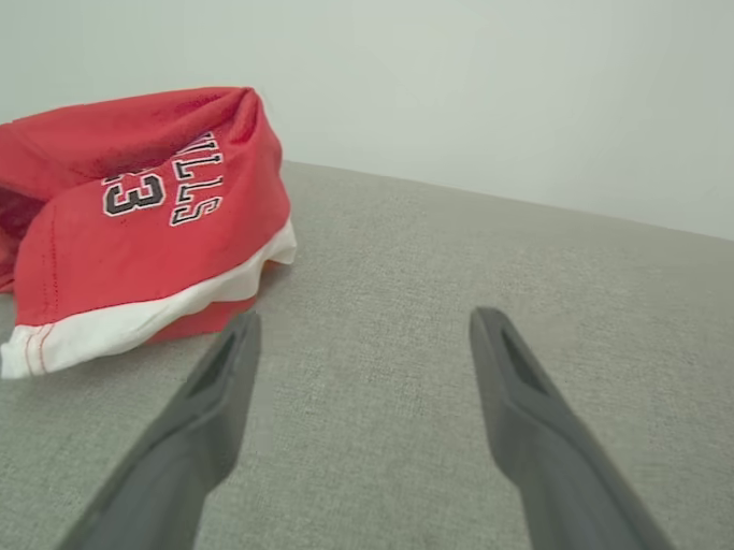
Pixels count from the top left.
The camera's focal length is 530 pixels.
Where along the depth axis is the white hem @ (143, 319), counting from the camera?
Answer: 9.1 in
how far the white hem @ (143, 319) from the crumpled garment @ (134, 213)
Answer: 2.3 in
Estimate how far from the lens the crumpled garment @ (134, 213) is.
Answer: 10.0 in
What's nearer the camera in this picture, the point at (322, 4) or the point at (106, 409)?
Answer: the point at (106, 409)
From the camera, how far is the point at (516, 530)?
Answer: 7.7 in
